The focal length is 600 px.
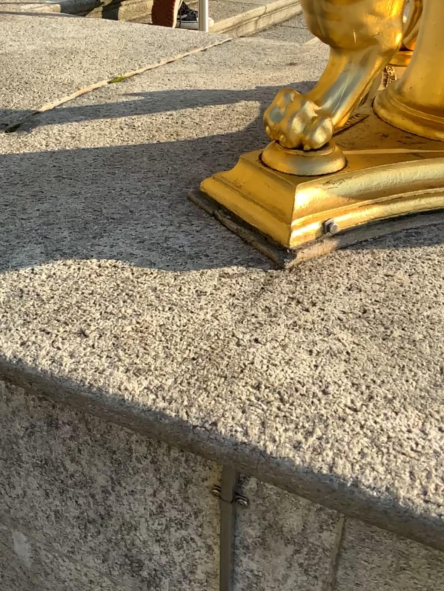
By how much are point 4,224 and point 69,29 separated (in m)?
1.18

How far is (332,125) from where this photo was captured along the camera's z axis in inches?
29.0

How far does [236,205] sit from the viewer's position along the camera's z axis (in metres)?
0.75

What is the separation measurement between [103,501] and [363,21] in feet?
2.37

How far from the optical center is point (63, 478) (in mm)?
889

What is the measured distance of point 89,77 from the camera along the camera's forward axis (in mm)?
1278

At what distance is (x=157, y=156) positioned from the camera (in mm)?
944

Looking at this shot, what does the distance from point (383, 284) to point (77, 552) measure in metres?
0.69

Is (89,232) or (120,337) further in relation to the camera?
(89,232)

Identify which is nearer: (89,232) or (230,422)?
(230,422)

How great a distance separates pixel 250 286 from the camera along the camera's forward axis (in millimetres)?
659

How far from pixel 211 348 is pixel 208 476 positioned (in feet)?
0.72

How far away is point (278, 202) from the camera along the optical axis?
2.37 feet

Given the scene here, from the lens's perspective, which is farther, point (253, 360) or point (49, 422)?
point (49, 422)

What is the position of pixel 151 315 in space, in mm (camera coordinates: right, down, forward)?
(-72, 20, 619)

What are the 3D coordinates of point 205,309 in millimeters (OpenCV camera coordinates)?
(-17, 15, 626)

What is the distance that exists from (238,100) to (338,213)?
54 centimetres

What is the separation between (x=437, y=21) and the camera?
82 centimetres

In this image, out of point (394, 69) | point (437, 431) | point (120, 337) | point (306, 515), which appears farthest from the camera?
point (394, 69)

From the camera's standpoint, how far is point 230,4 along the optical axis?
3.63m

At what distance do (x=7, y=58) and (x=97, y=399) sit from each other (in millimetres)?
1156

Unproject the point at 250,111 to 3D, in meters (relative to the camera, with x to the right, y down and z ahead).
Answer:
(0.05, -0.35, 1.12)

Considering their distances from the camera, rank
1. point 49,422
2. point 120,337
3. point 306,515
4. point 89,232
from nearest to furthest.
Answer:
1. point 120,337
2. point 306,515
3. point 89,232
4. point 49,422
